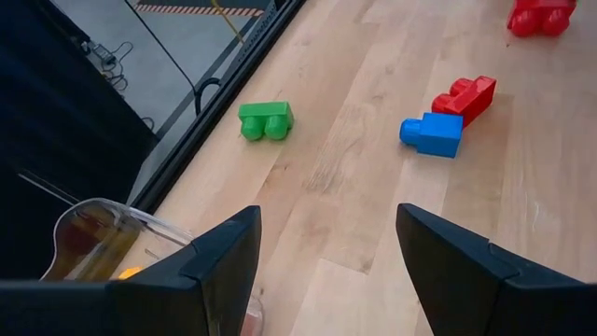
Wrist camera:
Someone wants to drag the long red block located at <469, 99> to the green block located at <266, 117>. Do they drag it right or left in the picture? Left
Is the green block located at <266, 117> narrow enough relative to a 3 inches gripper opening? Yes
